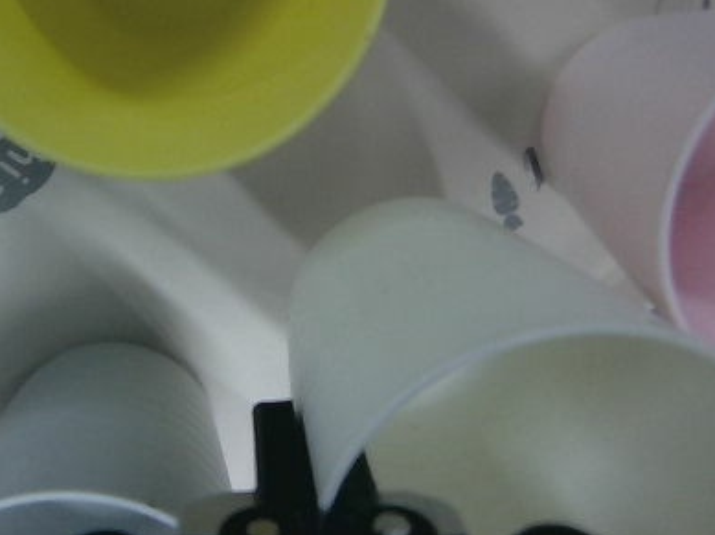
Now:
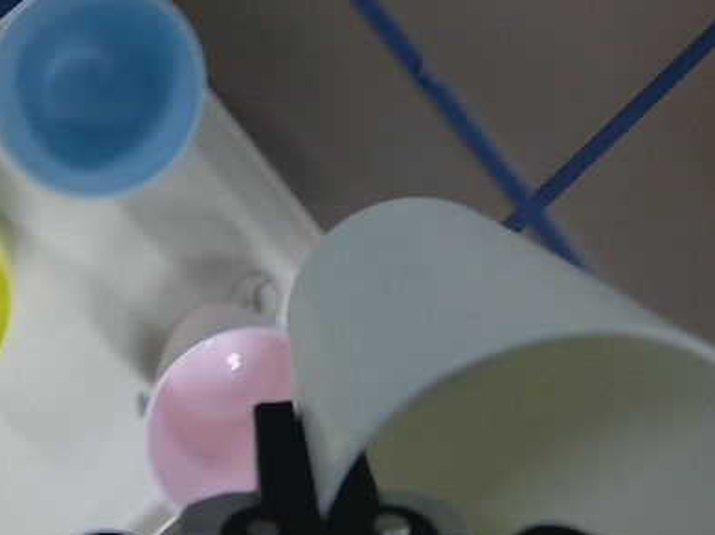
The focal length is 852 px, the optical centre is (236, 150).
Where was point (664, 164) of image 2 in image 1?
out of view
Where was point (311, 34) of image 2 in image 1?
out of view
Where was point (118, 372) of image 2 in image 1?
[460, 139]
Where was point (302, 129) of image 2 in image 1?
out of view
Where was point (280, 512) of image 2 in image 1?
on the gripper
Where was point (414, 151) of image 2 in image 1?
out of view
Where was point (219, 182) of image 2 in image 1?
out of view
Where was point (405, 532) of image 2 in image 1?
on the gripper
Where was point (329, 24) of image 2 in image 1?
out of view
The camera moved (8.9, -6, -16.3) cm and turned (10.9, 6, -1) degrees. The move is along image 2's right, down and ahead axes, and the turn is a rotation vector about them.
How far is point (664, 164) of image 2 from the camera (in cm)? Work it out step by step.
In image 1: out of view, so can't triangulate
Estimated depth: about 42.8 cm
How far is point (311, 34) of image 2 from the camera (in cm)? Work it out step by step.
In image 1: out of view, so can't triangulate
Estimated depth: about 39.8 cm
